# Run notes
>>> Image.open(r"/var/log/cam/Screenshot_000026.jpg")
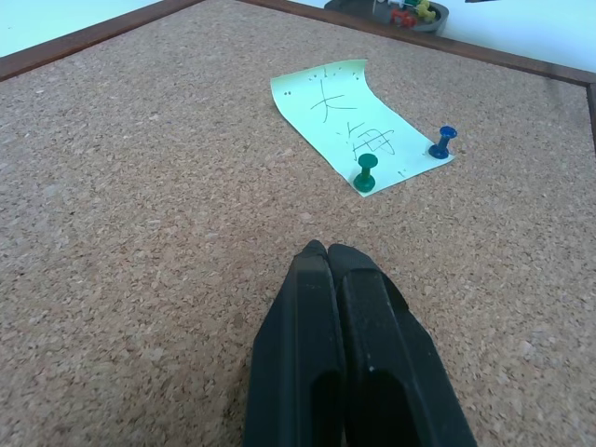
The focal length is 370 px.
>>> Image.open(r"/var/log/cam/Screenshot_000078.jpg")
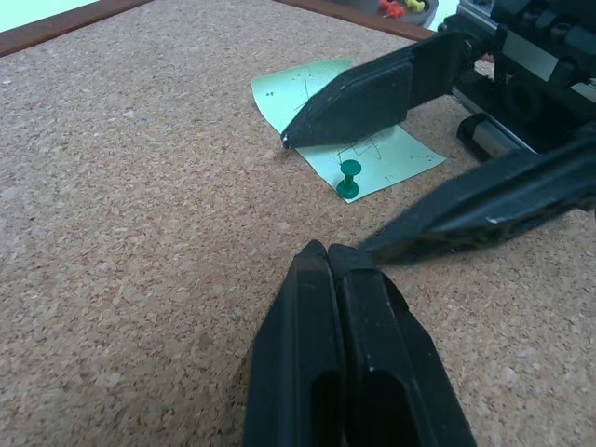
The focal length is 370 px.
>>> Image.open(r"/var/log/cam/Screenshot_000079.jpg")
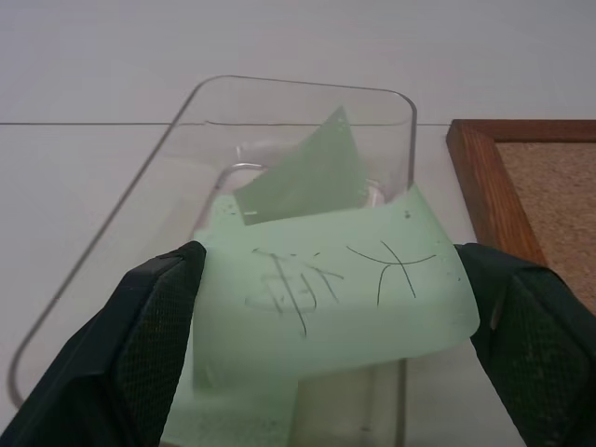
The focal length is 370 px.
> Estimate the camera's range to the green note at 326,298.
9.4cm
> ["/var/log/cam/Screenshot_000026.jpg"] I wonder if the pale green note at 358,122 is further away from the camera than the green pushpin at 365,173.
yes
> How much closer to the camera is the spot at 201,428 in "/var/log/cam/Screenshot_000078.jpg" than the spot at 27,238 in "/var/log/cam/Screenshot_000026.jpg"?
3.1cm
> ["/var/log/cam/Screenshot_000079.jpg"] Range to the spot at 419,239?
10.1cm
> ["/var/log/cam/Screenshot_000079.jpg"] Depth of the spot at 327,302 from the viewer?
9.4cm
